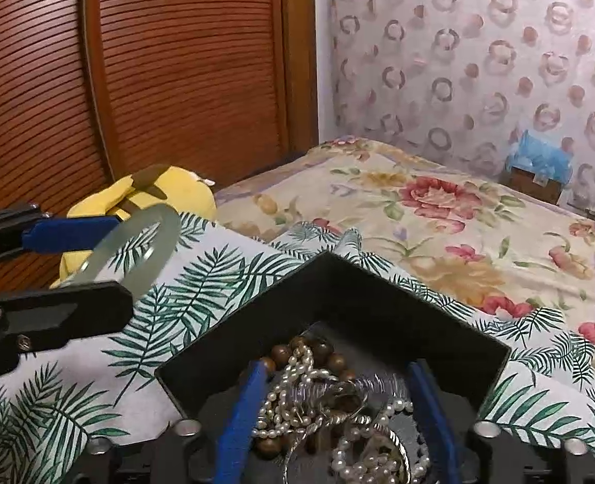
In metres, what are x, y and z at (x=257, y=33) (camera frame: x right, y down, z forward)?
(-0.167, -0.765, 0.979)

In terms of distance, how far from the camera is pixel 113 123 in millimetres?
718

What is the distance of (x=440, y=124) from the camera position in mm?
1705

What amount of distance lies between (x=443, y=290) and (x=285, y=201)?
0.51 metres

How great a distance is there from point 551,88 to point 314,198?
4.880 ft

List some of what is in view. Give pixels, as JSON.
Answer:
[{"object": "silver bangle", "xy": [339, 425]}]

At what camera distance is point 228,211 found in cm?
84.1

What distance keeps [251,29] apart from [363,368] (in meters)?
1.16

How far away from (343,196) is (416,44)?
129.4 centimetres

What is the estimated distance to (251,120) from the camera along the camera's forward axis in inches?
43.96

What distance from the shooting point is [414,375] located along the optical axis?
9.9 cm

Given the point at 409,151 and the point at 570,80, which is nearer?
the point at 570,80

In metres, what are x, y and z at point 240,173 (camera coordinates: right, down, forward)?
(-0.217, -0.257, 1.166)

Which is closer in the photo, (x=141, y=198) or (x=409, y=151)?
(x=141, y=198)

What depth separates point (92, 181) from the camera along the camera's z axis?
0.75m

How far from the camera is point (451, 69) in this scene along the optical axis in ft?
4.89

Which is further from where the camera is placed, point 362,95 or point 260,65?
point 362,95

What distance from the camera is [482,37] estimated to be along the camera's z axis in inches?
50.16
